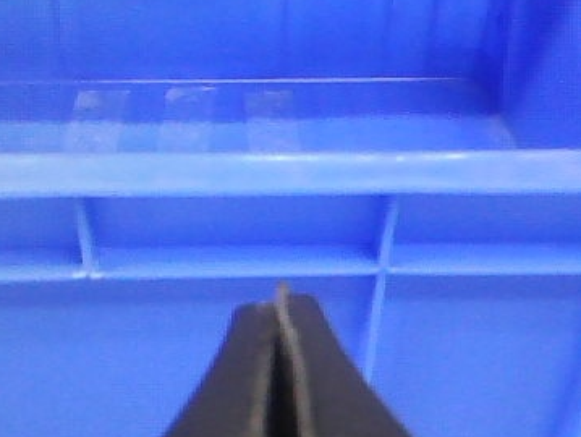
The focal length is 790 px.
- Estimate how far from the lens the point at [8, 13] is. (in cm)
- The camera is 43.3 cm from the point at [8, 13].
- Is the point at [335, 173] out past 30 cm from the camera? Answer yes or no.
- No
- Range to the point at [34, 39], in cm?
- It's 44.4 cm away.
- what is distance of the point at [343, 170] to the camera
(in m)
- Roughly 0.162 m from the viewpoint.
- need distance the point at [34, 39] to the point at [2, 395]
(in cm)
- It's about 28.9 cm.
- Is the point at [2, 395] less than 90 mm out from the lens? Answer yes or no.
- No
